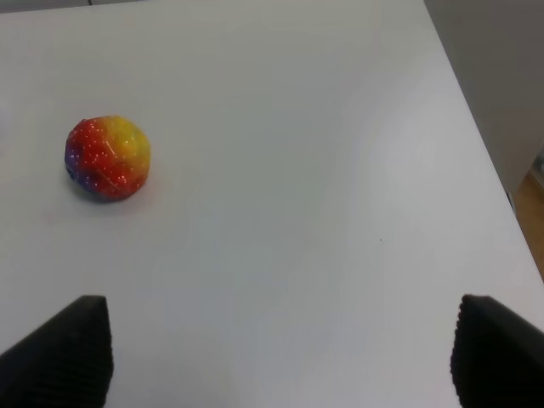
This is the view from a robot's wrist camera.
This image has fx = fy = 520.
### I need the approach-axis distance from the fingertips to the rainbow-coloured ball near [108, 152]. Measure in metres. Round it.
0.29 m

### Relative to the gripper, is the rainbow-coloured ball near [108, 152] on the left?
yes

